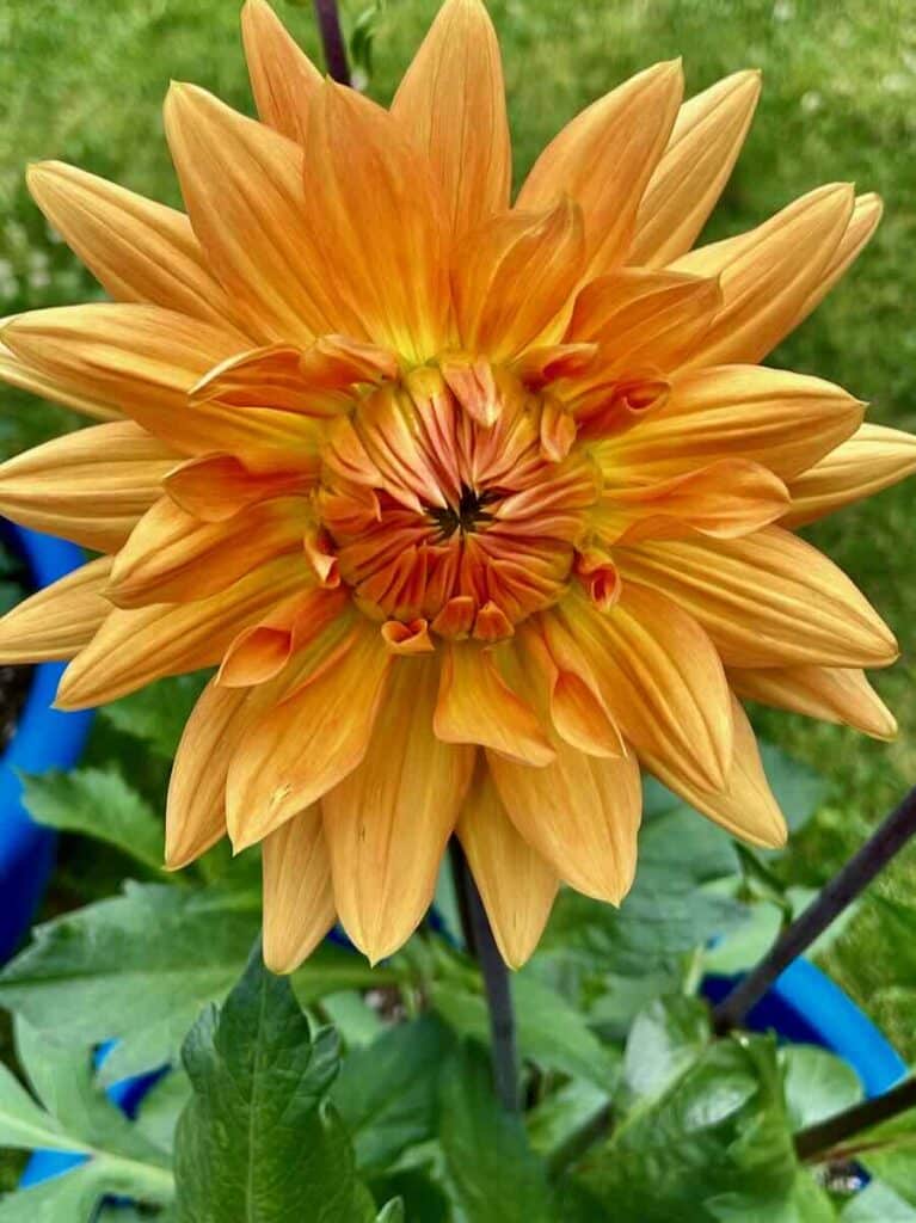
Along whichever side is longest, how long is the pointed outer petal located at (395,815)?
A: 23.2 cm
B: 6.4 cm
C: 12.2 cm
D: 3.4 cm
B
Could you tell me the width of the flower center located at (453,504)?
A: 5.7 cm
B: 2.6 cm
A
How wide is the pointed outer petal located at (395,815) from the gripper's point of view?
2.8 cm
